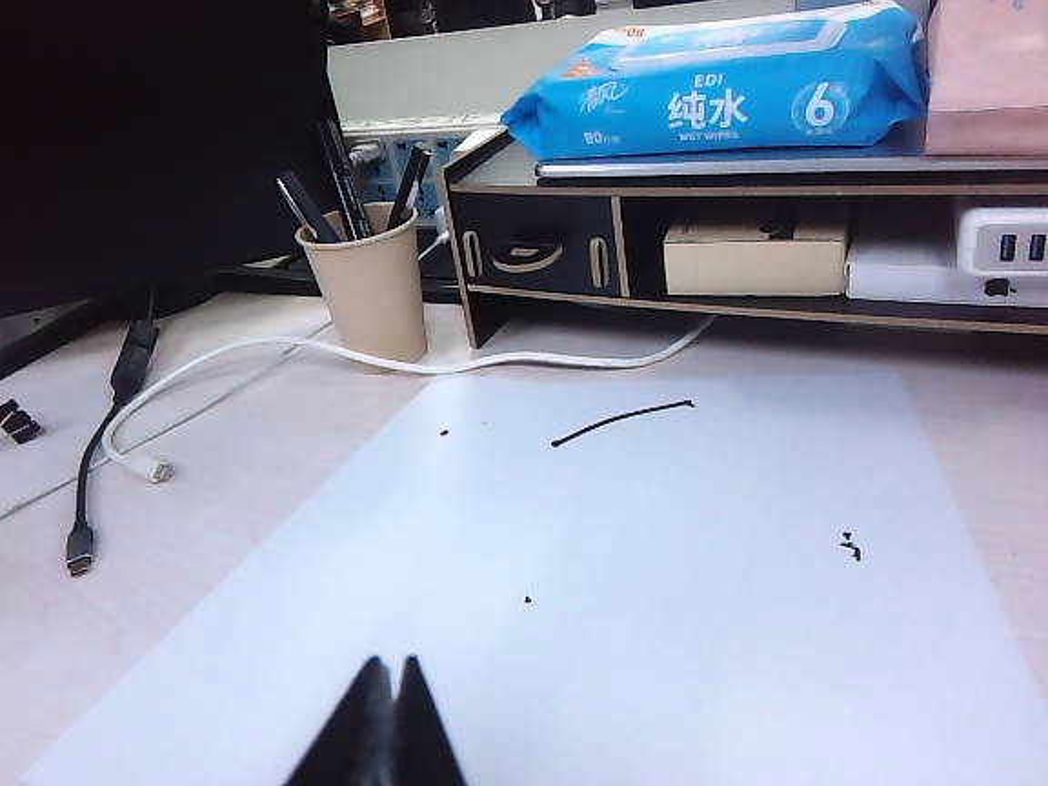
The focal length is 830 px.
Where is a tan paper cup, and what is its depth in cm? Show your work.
Position in the image: (370, 277)
Edge pixels: (320, 288), (419, 279)
Span in the image = sqrt((419 - 320)^2 + (288 - 279)^2) = 99 px
Real span ≈ 6.1 cm
Distance = focal length * real span / span in the image = 830 * 6.1 / 99 = 51.1 cm
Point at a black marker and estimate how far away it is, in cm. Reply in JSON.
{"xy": [419, 157], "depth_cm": 49.9}
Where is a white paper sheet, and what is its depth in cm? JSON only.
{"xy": [703, 639], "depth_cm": 30.1}
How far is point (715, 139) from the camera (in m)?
0.412
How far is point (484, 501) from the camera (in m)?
0.393
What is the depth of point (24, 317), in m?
0.663
